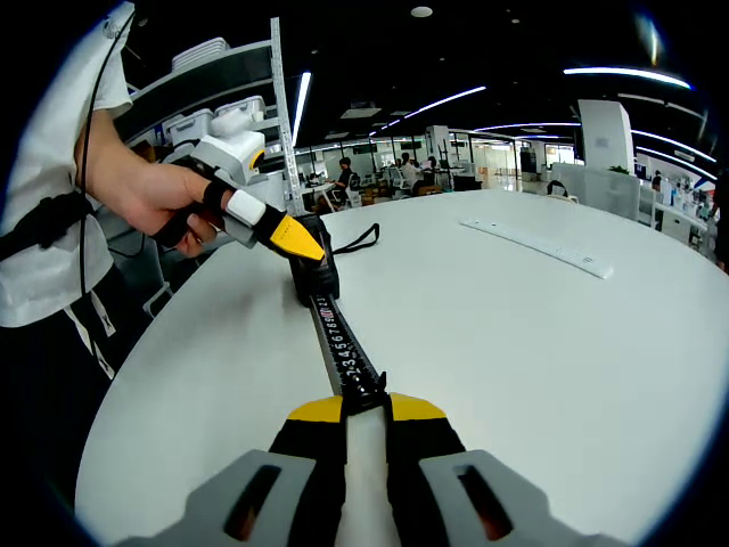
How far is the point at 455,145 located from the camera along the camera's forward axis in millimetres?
5024

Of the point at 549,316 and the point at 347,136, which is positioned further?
the point at 347,136

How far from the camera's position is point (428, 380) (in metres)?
0.134

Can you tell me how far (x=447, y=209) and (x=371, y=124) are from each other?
574.8cm

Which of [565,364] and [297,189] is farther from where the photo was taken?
[297,189]

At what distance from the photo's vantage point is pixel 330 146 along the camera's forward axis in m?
5.188

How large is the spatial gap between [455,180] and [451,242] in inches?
183.70

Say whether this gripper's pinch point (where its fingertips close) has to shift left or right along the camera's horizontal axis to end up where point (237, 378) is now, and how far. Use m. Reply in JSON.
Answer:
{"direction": "left", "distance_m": 0.104}

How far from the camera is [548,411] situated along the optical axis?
0.090 meters

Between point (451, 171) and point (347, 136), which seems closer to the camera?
point (451, 171)

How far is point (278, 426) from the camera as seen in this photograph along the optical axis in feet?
0.374

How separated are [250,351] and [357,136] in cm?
613.5

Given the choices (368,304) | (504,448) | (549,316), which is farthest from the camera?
(368,304)

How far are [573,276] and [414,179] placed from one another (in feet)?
15.776

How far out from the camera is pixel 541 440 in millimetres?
77

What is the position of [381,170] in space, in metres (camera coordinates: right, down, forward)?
(0.281, -2.652, 5.315)

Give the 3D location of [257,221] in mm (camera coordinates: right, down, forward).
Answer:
(-96, -52, 189)

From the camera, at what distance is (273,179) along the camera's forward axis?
3.954 ft

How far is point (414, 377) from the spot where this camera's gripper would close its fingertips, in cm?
2.7

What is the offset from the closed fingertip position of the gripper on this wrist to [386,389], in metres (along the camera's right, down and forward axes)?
(0.006, 0.003, 0.009)

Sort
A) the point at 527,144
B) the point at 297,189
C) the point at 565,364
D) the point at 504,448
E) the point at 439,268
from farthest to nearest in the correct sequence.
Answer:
1. the point at 527,144
2. the point at 297,189
3. the point at 439,268
4. the point at 565,364
5. the point at 504,448

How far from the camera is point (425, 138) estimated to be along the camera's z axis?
5149 mm

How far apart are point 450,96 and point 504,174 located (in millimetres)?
2326

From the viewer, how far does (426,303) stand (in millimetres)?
210

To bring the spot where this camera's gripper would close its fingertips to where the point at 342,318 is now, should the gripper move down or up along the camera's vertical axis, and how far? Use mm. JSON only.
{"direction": "up", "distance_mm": 33}

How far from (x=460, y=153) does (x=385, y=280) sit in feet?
20.442

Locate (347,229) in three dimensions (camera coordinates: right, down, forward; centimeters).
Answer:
(-4.6, -11.2, 51.3)
